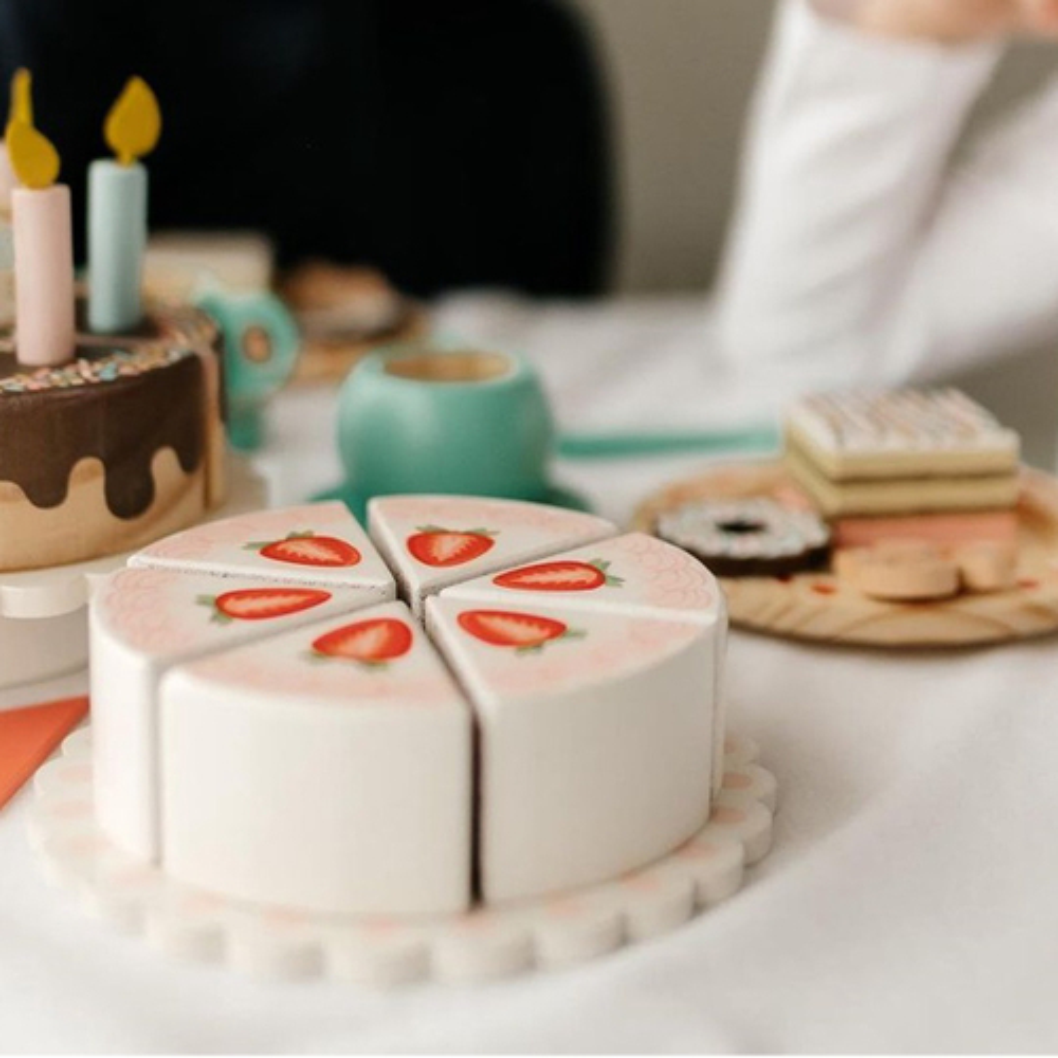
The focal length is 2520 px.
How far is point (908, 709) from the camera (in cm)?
69.9
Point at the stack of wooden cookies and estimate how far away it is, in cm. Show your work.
Position in the image: (910, 489)
Edge pixels: (796, 405), (1014, 568)
Apparent size = √((1014 - 796)² + (568 - 405)²) = 272 px
True size ≈ 8.4 cm
Depth = focal length × true size / apparent size = 2520 × 8.4 / 272 = 77.8 cm
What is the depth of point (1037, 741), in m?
0.68
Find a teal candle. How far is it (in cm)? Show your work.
Position in the image: (115, 244)
Edge pixels: (113, 333), (117, 161)
Apparent size = √((117 - 113)² + (333 - 161)²) = 172 px
True size ≈ 5.0 cm
Depth = focal length × true size / apparent size = 2520 × 5.0 / 172 = 73.3 cm
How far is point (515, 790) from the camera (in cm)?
56.6
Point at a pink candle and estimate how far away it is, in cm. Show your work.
Position in the image: (43, 276)
Edge pixels: (41, 189), (45, 365)
Apparent size = √((45 - 41)² + (365 - 189)²) = 176 px
True size ≈ 4.8 cm
Depth = focal length × true size / apparent size = 2520 × 4.8 / 176 = 68.7 cm
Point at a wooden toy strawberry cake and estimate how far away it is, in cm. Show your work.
Position in the image: (409, 705)
Edge pixels: (98, 718), (720, 699)
Apparent size = √((720 - 98)² + (718 - 699)²) = 622 px
True size ≈ 14.3 cm
Depth = focal length × true size / apparent size = 2520 × 14.3 / 622 = 57.9 cm
